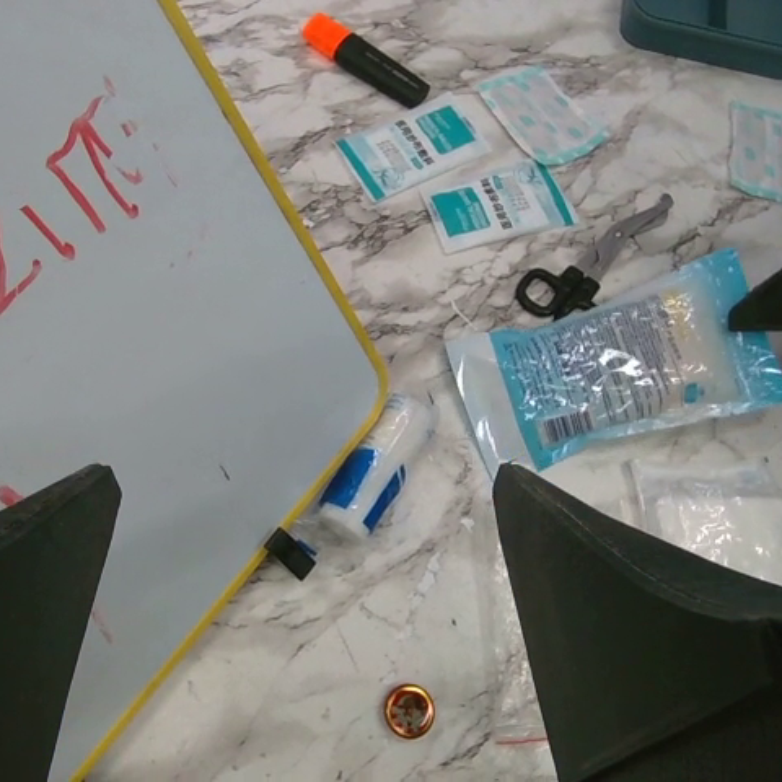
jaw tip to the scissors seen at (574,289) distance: 33.0 centimetres
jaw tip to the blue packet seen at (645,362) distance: 30.0 centimetres
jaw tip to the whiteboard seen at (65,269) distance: 13.7 centimetres
